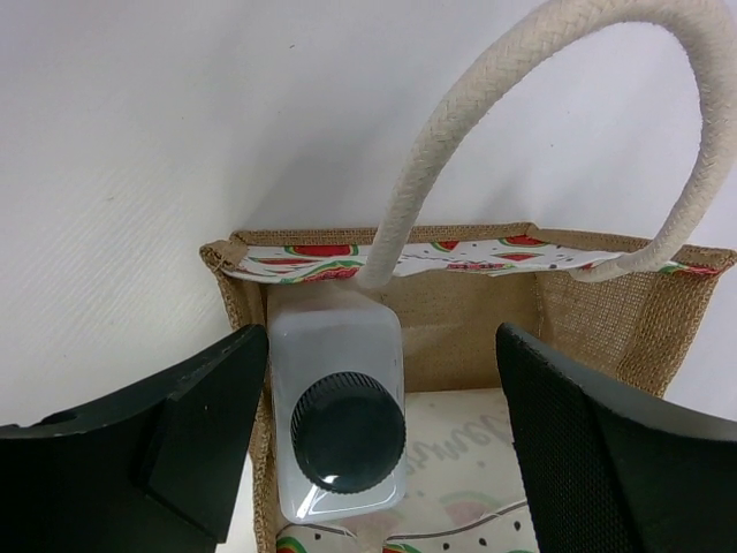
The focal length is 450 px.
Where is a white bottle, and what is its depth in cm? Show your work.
Position in the image: (336, 340)
Opposite edges: (274, 404), (401, 397)
Span in pixels = sqrt((401 - 274)^2 + (404 - 397)^2) = 127 px
True span ≈ 4.3 cm
Depth = focal length * true span / span in pixels = 450 * 4.3 / 127 = 15.2 cm
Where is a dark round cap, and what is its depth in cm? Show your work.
Position in the image: (349, 432)
Opposite edges: (348, 372), (348, 492)
Span in pixels = 492 - 372 = 120 px
True span ≈ 3.6 cm
Depth = focal length * true span / span in pixels = 450 * 3.6 / 120 = 13.5 cm
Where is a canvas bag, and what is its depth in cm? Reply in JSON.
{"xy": [625, 319], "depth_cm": 22.3}
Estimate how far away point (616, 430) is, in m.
0.072
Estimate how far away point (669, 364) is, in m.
0.194
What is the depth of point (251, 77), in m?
0.289
